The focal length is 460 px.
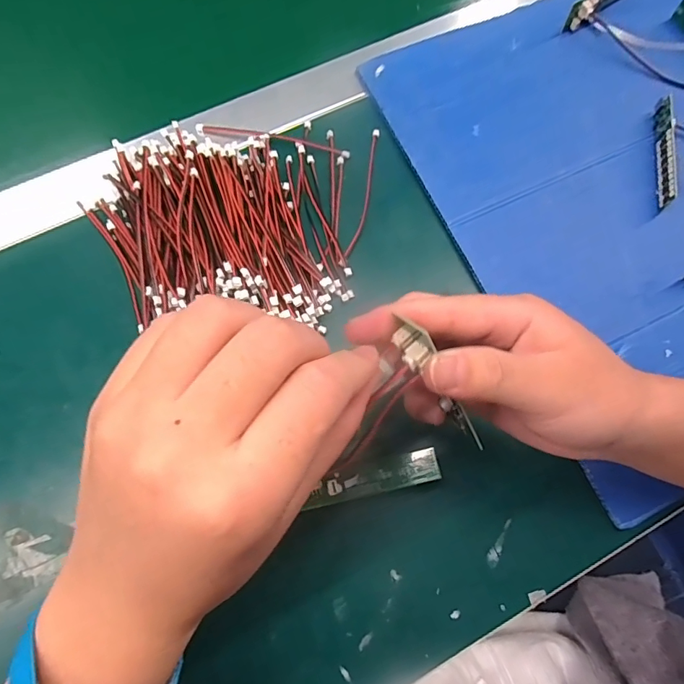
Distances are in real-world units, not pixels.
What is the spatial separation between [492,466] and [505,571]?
60 mm

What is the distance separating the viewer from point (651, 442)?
0.193 m

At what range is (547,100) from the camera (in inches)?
13.57

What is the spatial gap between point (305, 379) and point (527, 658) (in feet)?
1.105

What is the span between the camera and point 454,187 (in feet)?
1.071

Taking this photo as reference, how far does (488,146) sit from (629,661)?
374mm

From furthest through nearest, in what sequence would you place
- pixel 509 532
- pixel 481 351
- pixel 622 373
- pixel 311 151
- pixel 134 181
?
pixel 311 151 → pixel 134 181 → pixel 509 532 → pixel 622 373 → pixel 481 351

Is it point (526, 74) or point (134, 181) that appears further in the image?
point (526, 74)

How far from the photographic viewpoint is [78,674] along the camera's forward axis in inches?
5.36

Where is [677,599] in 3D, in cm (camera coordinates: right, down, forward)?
(51.8, 39.7, 64.6)

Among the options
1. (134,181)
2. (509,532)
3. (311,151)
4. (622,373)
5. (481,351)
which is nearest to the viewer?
(481,351)

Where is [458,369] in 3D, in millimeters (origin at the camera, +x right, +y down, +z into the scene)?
(43, 11, 165)

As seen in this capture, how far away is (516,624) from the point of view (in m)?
0.386

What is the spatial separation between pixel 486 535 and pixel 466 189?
0.229 meters

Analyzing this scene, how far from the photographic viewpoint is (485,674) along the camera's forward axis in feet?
1.059

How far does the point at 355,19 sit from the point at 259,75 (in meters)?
0.138

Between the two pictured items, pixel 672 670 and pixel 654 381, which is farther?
pixel 672 670

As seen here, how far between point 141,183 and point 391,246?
16.3 centimetres

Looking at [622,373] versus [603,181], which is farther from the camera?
[603,181]

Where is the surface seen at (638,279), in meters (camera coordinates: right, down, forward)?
(0.199, -0.040, 0.303)

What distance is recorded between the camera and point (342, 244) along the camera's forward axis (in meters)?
0.313

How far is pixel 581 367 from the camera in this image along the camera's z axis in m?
0.184

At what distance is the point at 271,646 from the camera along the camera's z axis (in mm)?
239
